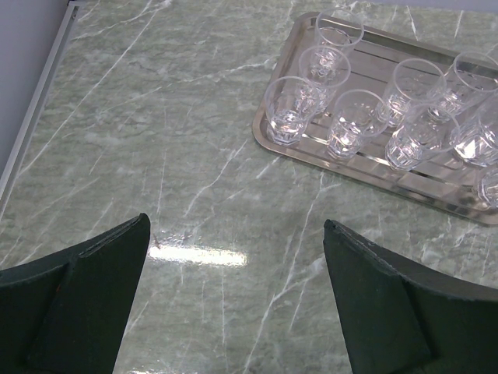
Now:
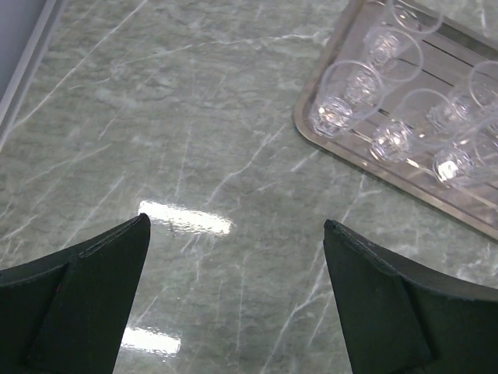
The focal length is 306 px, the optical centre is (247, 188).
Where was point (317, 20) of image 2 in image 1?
[266, 50]
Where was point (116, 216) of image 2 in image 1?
hidden
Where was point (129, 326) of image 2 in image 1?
[126, 330]
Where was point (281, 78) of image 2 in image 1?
[239, 101]
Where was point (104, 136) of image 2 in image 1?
[94, 171]
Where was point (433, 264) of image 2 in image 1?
[398, 243]
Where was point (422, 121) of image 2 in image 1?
[370, 118]
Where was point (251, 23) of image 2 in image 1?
[210, 61]
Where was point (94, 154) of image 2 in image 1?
[86, 187]
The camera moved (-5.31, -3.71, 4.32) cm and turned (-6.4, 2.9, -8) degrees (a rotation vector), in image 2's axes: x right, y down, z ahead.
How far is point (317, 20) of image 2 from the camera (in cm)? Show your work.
Same point in image 1: (266, 50)
Lens distortion: small
Corrected for the turn = (266, 50) rotated by (6.4, -2.9, 8) degrees = (274, 10)
Parallax in x = 274 − 317 = -43 px
Pixels from centre = 274 − 247 = 27 px
Depth = (focal length × move right − pixels from centre × move ahead) ÷ parallax = (306 × (-5.31) − 27 × 4.32) ÷ (-43) = (-1624.86 − 116.64) ÷ (-43) = -1741.5 ÷ (-43) = 40.5 cm
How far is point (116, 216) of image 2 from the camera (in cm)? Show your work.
Same point in image 1: hidden, so can't triangulate
Estimated depth ≈ 31.8 cm
